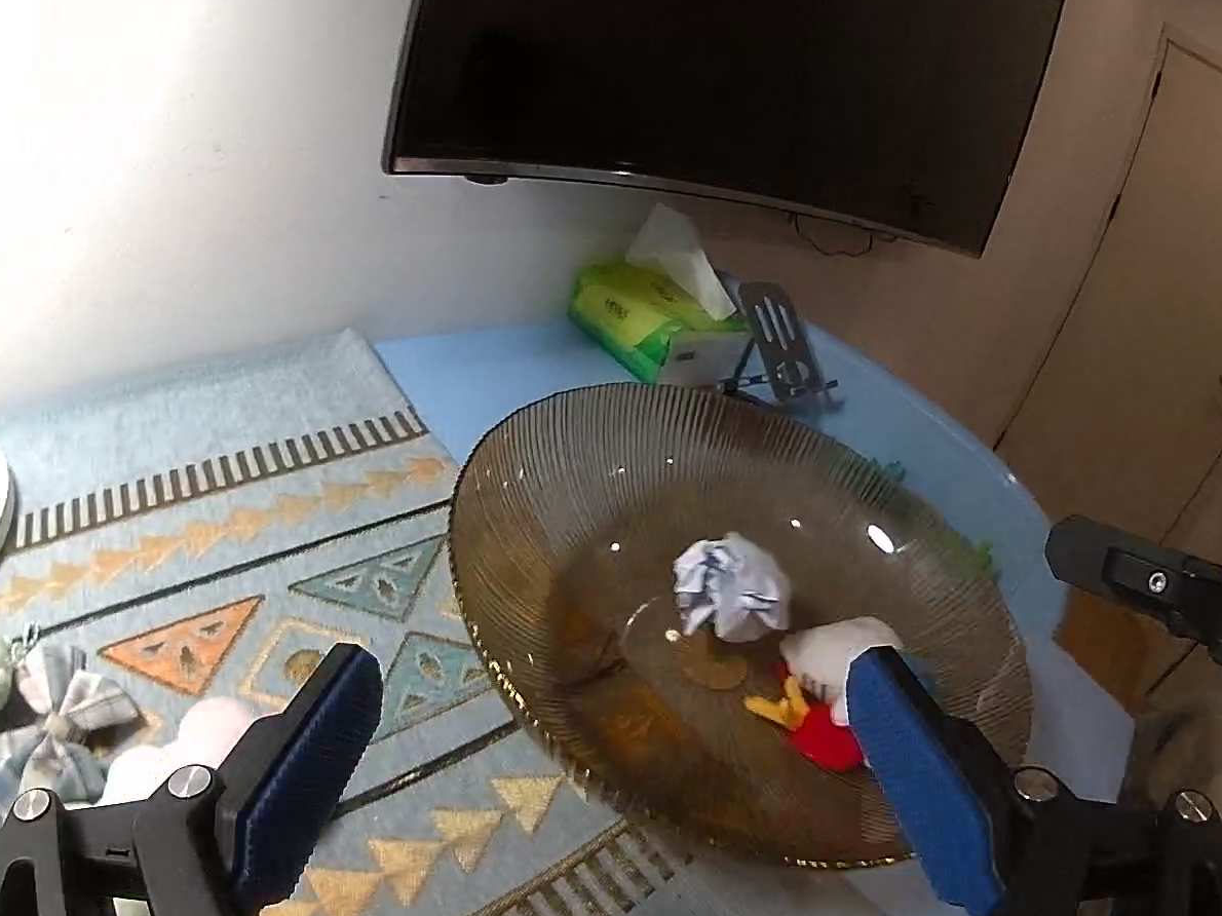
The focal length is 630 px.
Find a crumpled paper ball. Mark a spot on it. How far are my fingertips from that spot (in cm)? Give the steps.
Where the fingertips would meet: pixel (607, 642), depth ≈ 13.1 cm
Crumpled paper ball: pixel (731, 588), depth ≈ 26.3 cm
Ahead = object depth - fingertip depth = 26.3 - 13.1 = 13.2 cm
Right of the fingertips ≈ 5.3 cm
Down from the fingertips ≈ 1.3 cm
Straight-line distance = √(ahead² + right² + down²) = √(13.2² + 5.3² + 1.3²) = 14.3 cm
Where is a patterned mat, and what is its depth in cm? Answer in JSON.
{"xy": [370, 511], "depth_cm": 30.3}
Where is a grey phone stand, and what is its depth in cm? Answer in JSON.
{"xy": [775, 347], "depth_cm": 42.4}
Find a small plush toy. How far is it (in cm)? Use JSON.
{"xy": [822, 722], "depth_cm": 23.8}
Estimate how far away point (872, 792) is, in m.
0.23
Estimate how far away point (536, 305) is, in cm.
51.2
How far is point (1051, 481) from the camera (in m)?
1.97
